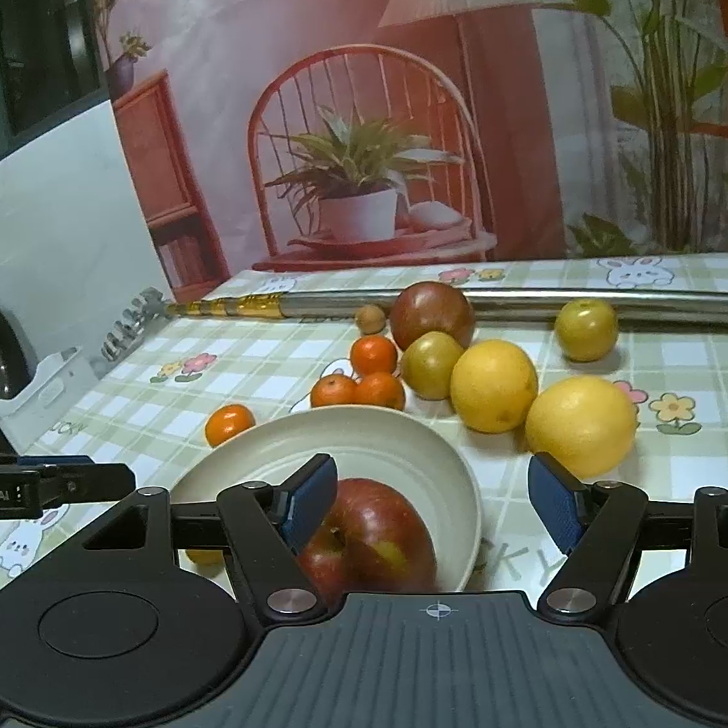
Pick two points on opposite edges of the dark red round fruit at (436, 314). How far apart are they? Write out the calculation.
True size ≈ 6.5 cm
Edge pixels: (389, 316), (473, 313)
Size in pixels = √((473 - 389)² + (316 - 313)²) = 84 px
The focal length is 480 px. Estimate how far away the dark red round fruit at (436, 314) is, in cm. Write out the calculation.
Distance = focal length × true size / size in pixels = 480 × 6.5 / 84 = 37.1 cm
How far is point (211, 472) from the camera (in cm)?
27.9
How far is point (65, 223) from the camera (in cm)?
108.9
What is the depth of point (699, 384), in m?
0.287
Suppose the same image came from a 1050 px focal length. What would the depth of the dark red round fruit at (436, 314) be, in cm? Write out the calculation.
Distance = focal length × true size / size in pixels = 1050 × 6.5 / 84 = 81.2 cm
